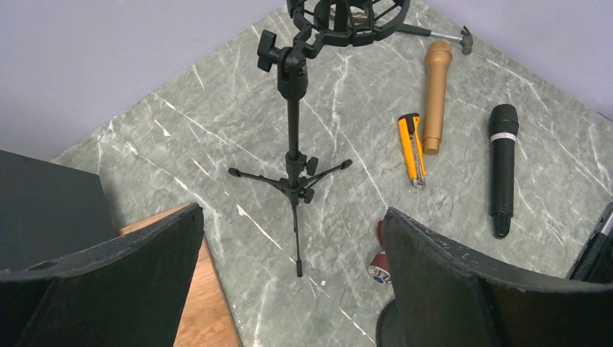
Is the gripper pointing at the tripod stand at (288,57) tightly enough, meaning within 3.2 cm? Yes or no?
Yes
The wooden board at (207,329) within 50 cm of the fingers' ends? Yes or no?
Yes
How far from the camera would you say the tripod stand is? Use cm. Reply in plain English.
I'd estimate 21 cm.
